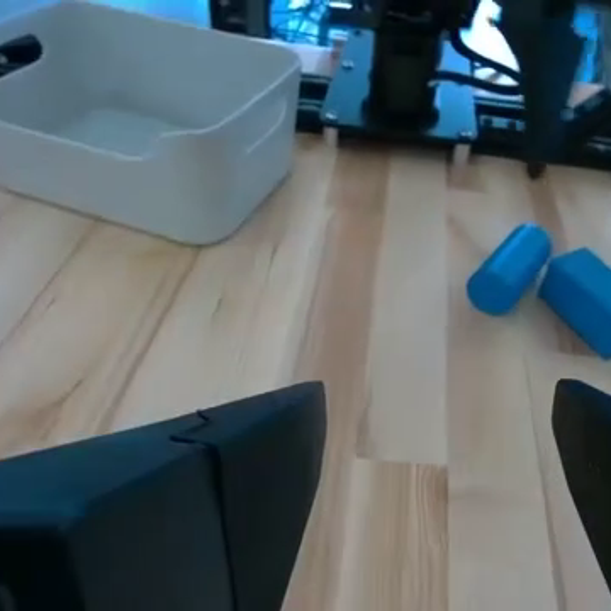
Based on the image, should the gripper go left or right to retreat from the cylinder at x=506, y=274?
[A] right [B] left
B
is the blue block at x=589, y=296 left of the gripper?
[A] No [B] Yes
A
